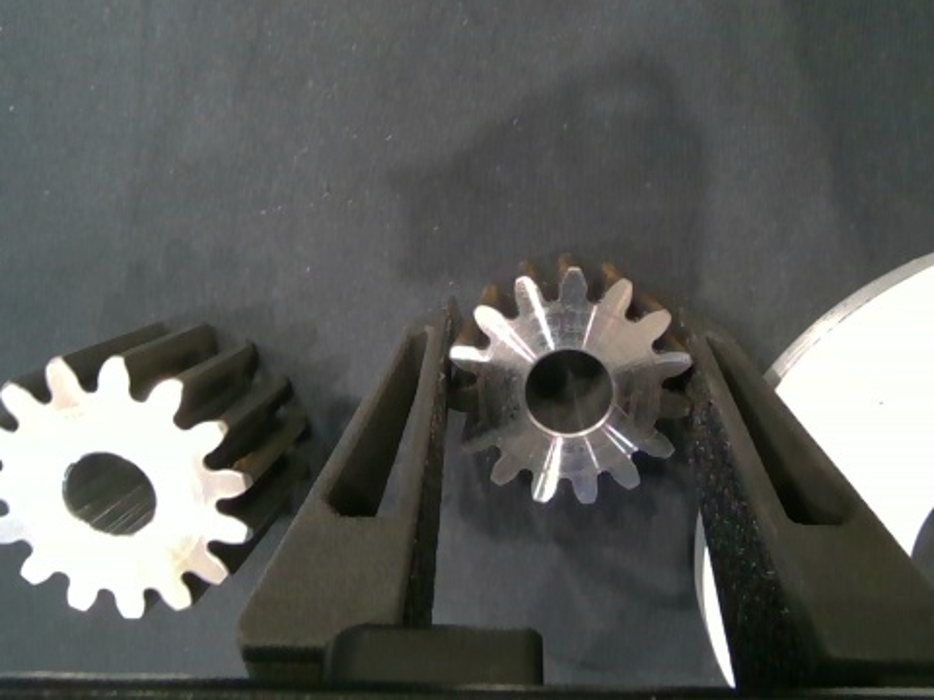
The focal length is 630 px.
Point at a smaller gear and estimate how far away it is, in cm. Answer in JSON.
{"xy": [129, 467], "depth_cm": 11.7}
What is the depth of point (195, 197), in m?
0.125
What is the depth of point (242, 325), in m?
0.131
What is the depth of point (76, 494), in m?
0.111
